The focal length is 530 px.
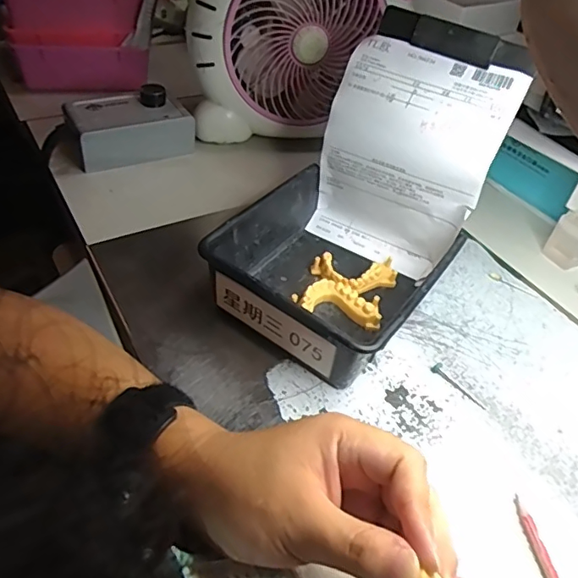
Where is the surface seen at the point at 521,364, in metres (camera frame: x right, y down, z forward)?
(0.194, 0.062, 0.448)

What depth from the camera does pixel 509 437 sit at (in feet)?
1.30

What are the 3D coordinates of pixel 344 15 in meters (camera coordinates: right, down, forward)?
(0.064, -0.311, 0.580)

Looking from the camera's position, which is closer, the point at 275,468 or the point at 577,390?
the point at 275,468

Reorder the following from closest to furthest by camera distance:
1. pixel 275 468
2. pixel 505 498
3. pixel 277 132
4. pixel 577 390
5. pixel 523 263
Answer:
pixel 275 468, pixel 505 498, pixel 577 390, pixel 523 263, pixel 277 132

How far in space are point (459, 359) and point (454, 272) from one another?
0.11 metres

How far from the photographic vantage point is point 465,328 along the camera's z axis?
0.47 meters

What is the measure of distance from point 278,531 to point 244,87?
1.621 feet

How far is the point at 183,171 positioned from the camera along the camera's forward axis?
0.63m

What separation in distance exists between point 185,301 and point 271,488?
23.0 cm

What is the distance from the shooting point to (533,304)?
0.51 m

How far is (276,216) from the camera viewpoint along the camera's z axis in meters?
0.48

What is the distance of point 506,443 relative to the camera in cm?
39.3

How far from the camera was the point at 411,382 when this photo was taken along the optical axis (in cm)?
42.2

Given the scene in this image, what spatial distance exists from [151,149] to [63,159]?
9.6 centimetres

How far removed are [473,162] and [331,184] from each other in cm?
14.3

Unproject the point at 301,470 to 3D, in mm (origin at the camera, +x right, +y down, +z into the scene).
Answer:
(6, 87, 258)

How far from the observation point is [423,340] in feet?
1.49

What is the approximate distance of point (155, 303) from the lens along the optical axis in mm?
449

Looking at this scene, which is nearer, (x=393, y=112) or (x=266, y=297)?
(x=266, y=297)

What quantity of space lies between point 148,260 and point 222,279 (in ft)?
0.35

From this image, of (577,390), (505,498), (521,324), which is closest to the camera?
(505,498)

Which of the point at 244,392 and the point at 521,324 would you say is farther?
the point at 521,324
